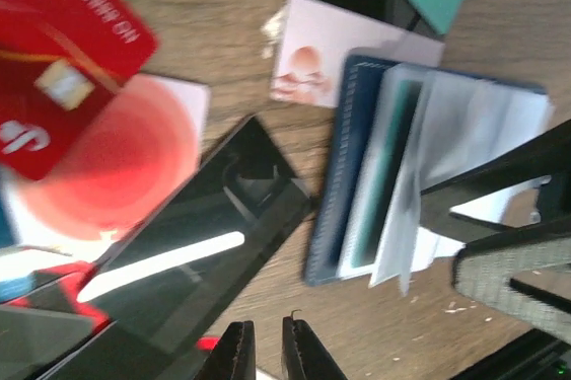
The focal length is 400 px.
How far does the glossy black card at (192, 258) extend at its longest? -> It measures roughly 3.4 inches.
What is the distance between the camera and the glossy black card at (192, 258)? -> Roughly 5.8 inches from the viewpoint.
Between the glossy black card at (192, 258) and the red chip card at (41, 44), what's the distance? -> It's about 3.3 inches.
